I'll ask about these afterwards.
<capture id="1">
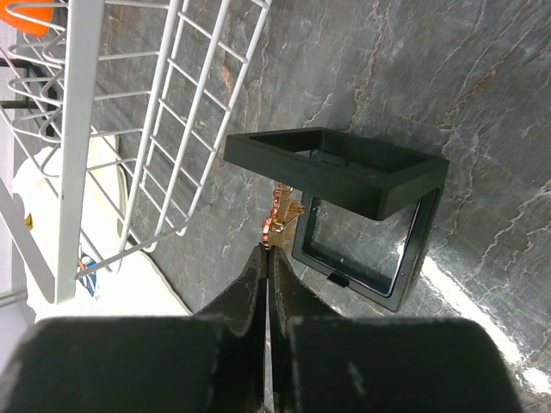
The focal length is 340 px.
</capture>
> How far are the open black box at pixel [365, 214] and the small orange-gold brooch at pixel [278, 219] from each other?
56 mm
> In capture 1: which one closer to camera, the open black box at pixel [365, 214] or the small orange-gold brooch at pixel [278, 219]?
the open black box
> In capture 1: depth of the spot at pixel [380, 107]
163 mm
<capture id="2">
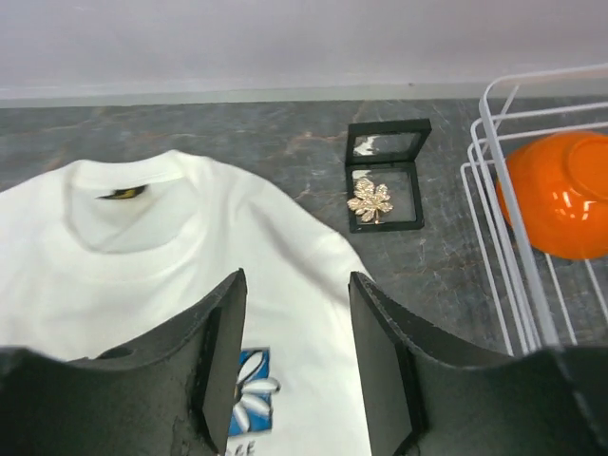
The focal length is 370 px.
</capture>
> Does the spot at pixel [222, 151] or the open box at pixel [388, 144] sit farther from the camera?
the spot at pixel [222, 151]
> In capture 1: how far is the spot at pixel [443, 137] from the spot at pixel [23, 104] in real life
546 mm
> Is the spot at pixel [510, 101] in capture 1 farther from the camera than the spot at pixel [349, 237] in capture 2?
nope
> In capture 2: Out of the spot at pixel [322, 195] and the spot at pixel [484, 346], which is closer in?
the spot at pixel [484, 346]
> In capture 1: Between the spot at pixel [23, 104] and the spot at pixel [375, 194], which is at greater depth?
the spot at pixel [23, 104]
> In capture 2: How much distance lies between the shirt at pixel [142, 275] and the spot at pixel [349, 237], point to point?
202 mm
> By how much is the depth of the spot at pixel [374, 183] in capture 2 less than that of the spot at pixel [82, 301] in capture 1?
139 mm
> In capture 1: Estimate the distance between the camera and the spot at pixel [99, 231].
395 mm
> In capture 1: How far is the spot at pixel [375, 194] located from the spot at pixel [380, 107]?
84 mm
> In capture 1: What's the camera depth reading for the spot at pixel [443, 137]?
147 mm
